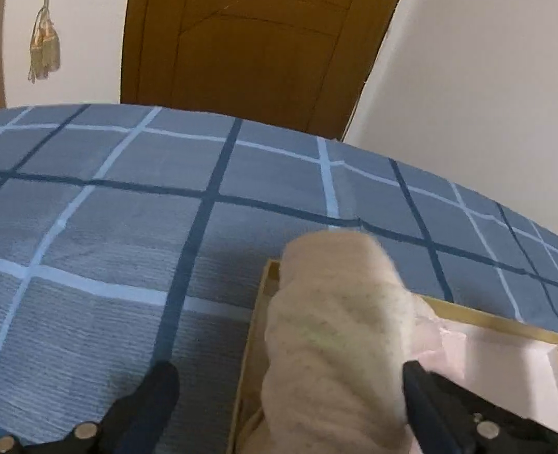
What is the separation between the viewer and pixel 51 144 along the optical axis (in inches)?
11.09

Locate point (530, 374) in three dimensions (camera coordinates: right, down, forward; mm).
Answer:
(233, 124, 200)

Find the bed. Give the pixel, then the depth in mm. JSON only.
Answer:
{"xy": [35, 248], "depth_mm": 184}

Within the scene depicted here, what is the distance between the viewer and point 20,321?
0.143m

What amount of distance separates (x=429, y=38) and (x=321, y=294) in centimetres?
119.4

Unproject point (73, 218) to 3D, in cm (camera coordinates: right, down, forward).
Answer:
(-16.1, -1.3, 21.4)

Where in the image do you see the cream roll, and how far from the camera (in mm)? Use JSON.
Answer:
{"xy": [325, 393], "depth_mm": 97}

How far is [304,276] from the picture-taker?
0.133 metres

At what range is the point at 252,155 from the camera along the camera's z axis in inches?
13.12

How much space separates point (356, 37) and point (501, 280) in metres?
1.066

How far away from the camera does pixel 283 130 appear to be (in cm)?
40.4

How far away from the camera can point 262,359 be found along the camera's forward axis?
0.161 meters

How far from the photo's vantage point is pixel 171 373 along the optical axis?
9.5cm

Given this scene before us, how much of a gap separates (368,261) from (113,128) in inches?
12.91

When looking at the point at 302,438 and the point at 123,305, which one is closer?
the point at 302,438

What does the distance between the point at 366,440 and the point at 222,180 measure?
0.807ft

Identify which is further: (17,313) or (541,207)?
(541,207)

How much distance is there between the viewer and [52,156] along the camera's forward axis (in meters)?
0.265

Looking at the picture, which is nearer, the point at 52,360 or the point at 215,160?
the point at 52,360
